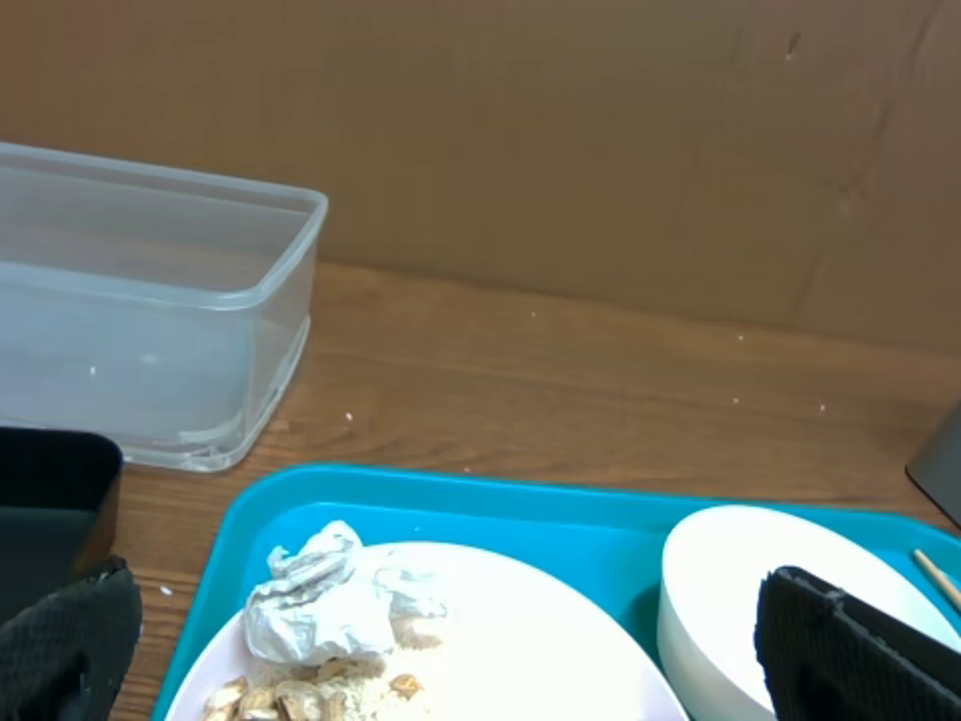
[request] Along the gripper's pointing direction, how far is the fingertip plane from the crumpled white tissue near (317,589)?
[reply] 11.1 cm
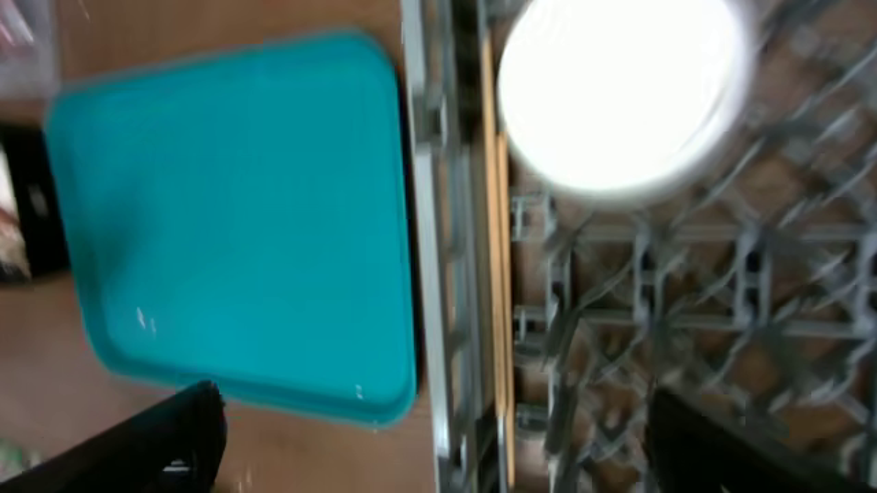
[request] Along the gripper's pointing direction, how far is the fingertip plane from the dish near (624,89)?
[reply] 11.9 cm
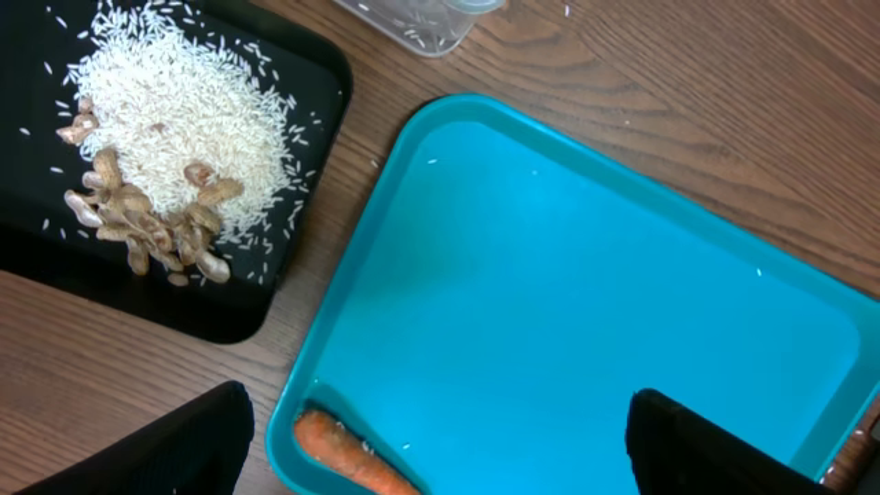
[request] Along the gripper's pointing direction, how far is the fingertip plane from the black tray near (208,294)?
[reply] 17.9 cm
